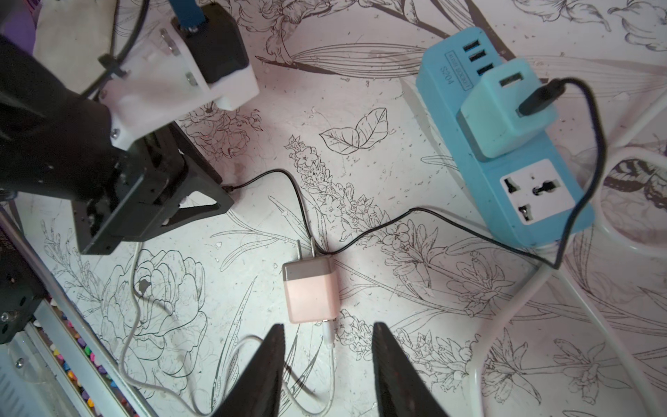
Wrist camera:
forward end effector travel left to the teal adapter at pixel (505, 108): 7.3 cm
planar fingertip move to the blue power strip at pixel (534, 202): 13.7 cm to the right, 1.9 cm up
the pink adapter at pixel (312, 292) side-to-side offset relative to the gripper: 1.3 cm to the left
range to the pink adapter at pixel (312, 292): 18.3 cm
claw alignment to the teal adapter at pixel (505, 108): 9.5 cm to the right, 7.5 cm up
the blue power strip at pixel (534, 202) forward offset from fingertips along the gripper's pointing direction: 8.0 cm
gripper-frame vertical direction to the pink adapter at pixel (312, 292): down
